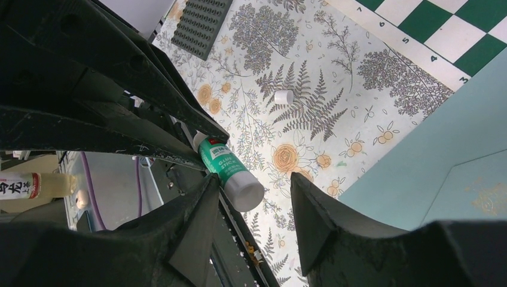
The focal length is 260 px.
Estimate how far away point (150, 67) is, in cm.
12.5
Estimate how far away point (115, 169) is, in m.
0.654
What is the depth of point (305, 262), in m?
0.105
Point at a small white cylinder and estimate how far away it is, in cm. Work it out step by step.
Pixel: (284, 95)
Endpoints: (274, 97), (293, 97)
Size in pixels = 293 - 274 = 19 px
True size ~ 2.7 cm
Depth = focal length * true size / size in pixels = 260 * 2.7 / 19 = 36.9 cm
